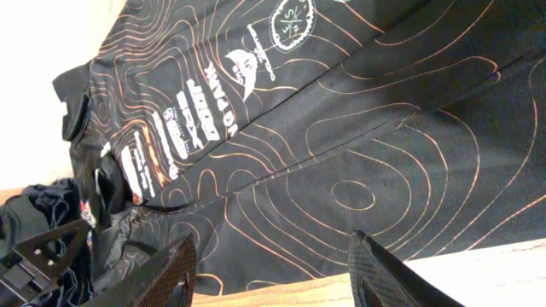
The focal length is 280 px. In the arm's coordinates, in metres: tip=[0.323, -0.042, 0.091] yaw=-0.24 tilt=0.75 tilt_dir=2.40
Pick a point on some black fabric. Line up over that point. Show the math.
Black fabric: at (376, 137)
Spot straight below the gripper: (373, 195)
Offset right in the image ≈ 0.001 m
Offset up in the image ≈ 0.036 m
Image right, in the arm's axes = (cos(yaw), sin(yaw)) = (cos(-0.24), sin(-0.24)) = (0.971, -0.238)
Image up, in the arm's axes = (-sin(yaw), cos(yaw)) = (0.238, 0.971)
Move = offset right × image right + offset up × image up = 0.001 × (0.971, -0.238) + 0.036 × (0.238, 0.971) = (0.010, 0.035) m
Target = tip + move = (0.323, -0.042) + (0.010, 0.035) = (0.333, -0.007) m
Length of the move = √(0.010² + 0.035²) = 0.036 m
Lined up before the move (within 0.02 m)? 0.036 ≥ 0.02, so no
